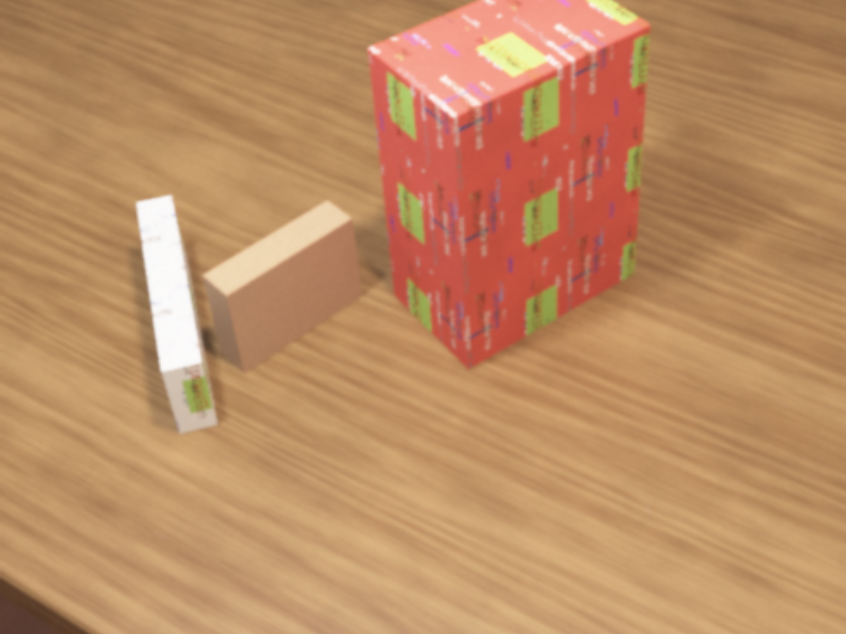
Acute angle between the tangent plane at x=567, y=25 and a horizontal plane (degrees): 0°
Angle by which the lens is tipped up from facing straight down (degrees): 44°
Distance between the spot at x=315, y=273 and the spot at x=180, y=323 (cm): 9cm
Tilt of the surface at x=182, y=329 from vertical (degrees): 90°
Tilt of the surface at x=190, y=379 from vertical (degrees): 0°
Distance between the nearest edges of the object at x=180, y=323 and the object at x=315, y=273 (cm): 1cm
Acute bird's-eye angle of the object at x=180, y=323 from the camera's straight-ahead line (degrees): 11°
